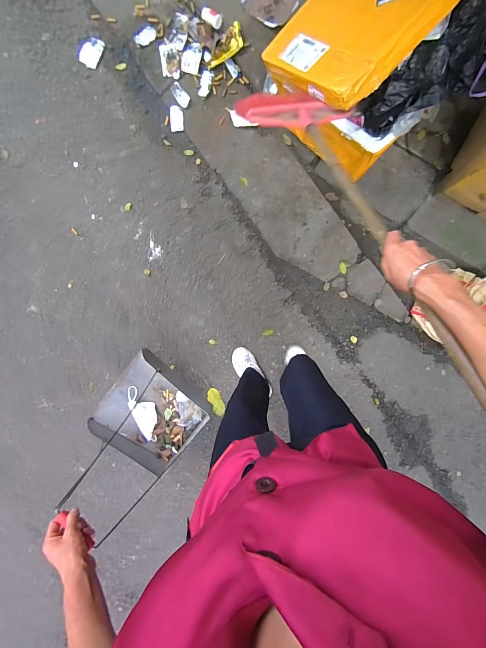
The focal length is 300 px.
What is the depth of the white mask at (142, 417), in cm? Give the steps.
Edges: (132, 385), (154, 441)
True span ≈ 21.5 cm
Apparent span = √((154 - 132)² + (441 - 385)²) = 60 px
Depth = focal length · true span / apparent span = 300 · 21.5 / 60 = 107.5 cm
